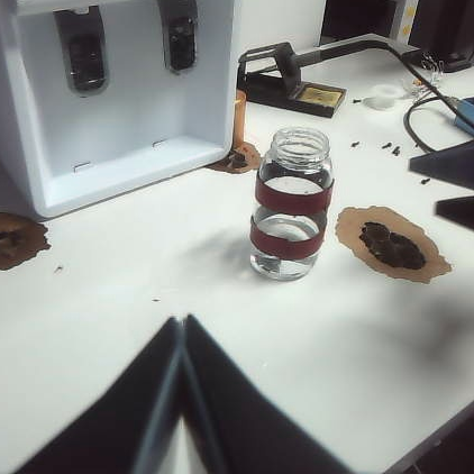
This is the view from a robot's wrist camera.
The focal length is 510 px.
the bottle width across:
5.8 cm.
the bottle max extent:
13.5 cm.
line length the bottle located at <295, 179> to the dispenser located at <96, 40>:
22.0 cm.
